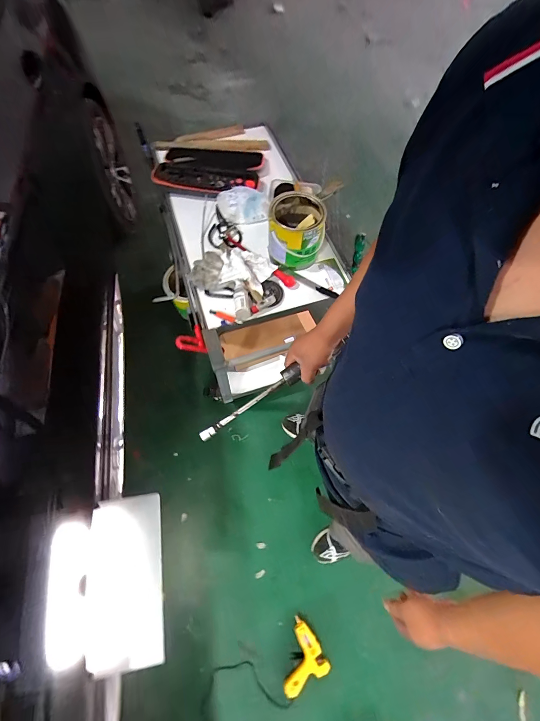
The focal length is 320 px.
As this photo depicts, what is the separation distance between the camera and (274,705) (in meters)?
1.033

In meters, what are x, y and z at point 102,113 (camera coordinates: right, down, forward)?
(-0.868, -1.279, 1.649)

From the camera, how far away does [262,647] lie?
3.624 feet

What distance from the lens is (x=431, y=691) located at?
109.7 cm

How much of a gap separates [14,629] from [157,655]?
2.499 ft

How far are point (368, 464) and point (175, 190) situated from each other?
110.9cm

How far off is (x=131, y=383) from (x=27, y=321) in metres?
0.499

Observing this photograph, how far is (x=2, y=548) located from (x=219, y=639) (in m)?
0.860

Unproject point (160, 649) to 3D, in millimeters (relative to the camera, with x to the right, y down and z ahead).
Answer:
(-280, 738, 814)

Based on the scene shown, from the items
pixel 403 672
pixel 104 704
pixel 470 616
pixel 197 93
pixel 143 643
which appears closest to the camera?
pixel 470 616

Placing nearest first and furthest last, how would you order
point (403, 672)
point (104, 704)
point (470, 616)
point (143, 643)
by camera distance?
point (470, 616) → point (143, 643) → point (104, 704) → point (403, 672)

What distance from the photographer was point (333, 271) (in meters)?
0.985

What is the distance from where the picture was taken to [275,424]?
1.437 m

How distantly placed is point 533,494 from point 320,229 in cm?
83.1

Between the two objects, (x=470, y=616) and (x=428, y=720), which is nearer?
(x=470, y=616)

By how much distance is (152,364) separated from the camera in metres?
1.645

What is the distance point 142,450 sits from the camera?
1487 mm

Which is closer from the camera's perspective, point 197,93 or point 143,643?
point 143,643

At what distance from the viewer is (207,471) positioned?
1347mm

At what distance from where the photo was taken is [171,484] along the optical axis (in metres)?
1.306

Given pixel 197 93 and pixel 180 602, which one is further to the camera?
pixel 197 93

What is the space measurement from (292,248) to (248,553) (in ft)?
3.740

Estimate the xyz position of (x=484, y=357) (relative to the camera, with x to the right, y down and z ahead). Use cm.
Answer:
(12.8, -0.2, 19.0)
